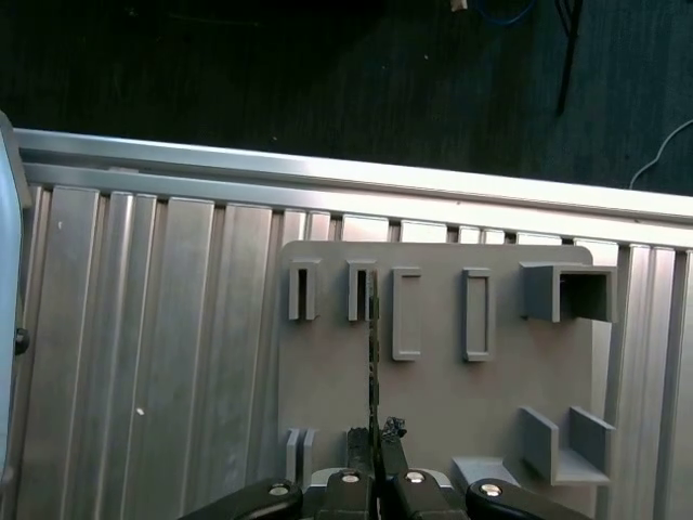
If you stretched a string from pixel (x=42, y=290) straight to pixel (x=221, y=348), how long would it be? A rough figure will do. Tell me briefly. Somewhere around 13 centimetres.
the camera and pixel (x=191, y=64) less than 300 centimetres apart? Yes
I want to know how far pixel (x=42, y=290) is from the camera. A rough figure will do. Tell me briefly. 28 centimetres from the camera.
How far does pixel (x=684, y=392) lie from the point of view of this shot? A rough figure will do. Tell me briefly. Maybe 29 centimetres.
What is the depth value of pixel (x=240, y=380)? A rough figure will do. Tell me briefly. The camera is 29 centimetres from pixel (x=240, y=380).
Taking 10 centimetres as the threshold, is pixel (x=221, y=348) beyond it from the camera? Yes
